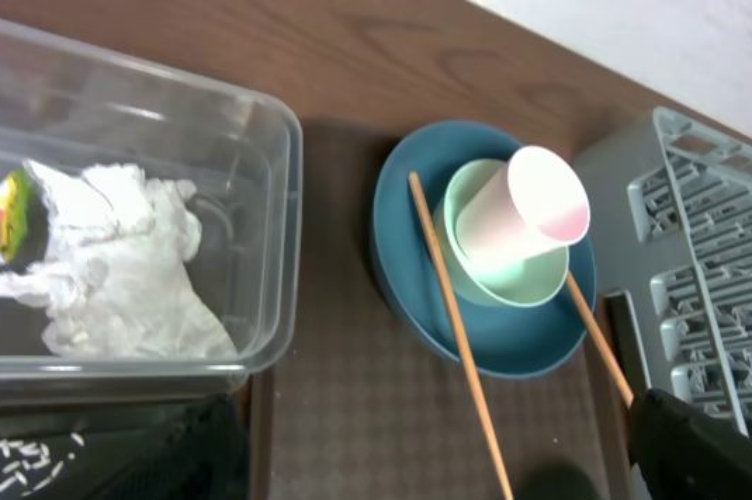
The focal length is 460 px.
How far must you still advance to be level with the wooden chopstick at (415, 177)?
0.274m
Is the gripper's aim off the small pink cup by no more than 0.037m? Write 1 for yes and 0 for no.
0
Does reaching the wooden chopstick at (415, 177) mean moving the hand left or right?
left
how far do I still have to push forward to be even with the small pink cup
0.206m
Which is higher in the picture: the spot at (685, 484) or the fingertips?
the fingertips
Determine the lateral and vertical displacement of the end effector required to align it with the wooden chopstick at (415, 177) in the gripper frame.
left: 0.013m, down: 0.031m
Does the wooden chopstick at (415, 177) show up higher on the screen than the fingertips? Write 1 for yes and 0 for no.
1
